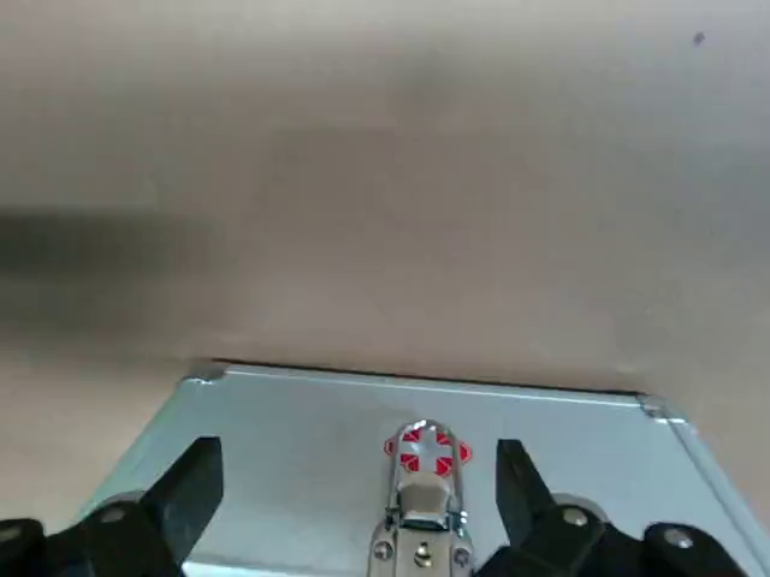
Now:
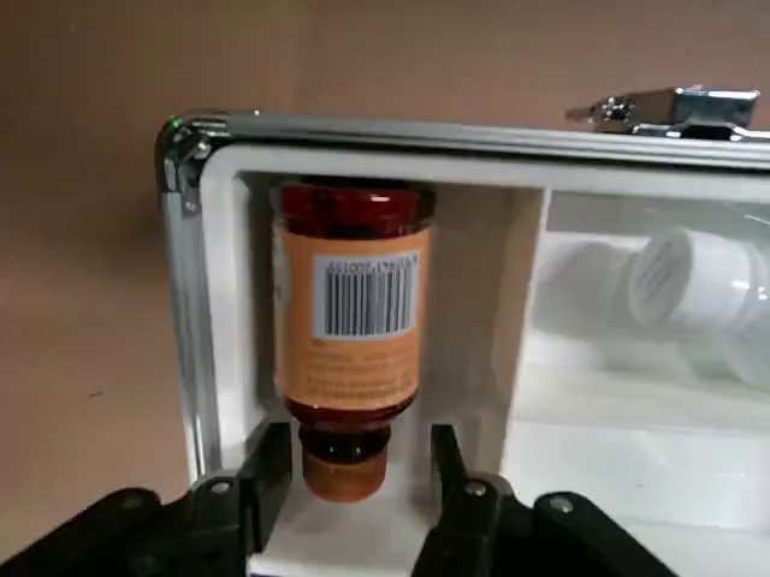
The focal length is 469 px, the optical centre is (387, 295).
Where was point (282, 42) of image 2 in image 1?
[178, 293]
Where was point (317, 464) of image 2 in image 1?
moved
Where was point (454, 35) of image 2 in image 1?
[329, 292]
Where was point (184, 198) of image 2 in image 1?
moved
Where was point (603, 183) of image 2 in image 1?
out of view
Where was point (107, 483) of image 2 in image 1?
out of view
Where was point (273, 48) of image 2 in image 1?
[171, 298]
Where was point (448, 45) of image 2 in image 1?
[324, 299]
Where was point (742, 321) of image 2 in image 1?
out of view
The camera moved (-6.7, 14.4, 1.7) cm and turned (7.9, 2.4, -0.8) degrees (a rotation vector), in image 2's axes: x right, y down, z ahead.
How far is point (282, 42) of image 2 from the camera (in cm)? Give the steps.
Match in image 1: (178, 293)
Lens distortion: small
Without the rotation = (178, 293) rotated by (-7.9, -2.4, 0.8) degrees = (152, 356)
Parallax in y = 356 - 42 = 314 px
Pixels from centre = 356 - 295 = 61 px
Depth = (focal length · move down - pixels from centre · move ahead) / parallax = (469 · 14.4 - 61 · 1.7) / 314 = (6753.6 - 103.7) / 314 = 6649.9 / 314 = 21.2 cm
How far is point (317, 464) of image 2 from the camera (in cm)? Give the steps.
Match in image 1: it moved, so can't triangulate
Estimated depth ≈ 13.7 cm
